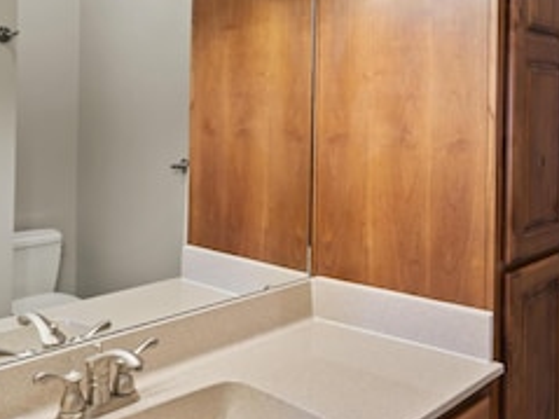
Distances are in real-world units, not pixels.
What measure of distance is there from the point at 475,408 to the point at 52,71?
3.65 ft

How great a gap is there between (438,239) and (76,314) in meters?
0.80

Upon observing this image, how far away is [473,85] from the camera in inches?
59.7

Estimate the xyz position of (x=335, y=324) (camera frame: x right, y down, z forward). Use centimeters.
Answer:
(15, 29, 185)

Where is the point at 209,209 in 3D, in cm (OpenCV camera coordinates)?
(-16, -1, 171)

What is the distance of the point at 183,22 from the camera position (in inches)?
63.0

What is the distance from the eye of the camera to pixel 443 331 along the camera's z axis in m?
1.64

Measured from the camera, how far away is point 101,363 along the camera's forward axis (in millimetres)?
1379

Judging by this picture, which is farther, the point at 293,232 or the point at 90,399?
the point at 293,232

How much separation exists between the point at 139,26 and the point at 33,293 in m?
0.58

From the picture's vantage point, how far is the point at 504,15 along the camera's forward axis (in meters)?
1.46

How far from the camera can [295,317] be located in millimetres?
1866

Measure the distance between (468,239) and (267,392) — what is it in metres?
0.55

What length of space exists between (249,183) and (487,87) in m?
0.65

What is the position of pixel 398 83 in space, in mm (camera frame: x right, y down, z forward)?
(296, -313, 1656)

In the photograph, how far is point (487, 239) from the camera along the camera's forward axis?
1540mm

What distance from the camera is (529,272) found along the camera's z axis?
1.64m

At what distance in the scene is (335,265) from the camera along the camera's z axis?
1.84 m

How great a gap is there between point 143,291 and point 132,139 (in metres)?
0.33

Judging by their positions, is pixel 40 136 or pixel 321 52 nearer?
pixel 40 136

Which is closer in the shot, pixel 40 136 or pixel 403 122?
pixel 40 136
